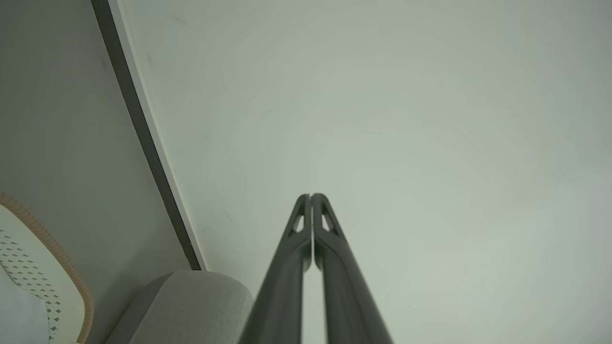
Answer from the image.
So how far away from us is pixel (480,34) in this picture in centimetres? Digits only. 51.6
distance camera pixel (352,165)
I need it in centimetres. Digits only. 69.4
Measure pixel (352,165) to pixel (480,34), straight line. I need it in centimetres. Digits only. 42.9
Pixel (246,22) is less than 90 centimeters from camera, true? yes
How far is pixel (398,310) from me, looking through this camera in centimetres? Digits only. 107.1
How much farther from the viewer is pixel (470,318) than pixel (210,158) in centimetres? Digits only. 40.0
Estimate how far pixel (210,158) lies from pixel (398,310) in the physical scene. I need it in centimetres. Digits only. 105.1
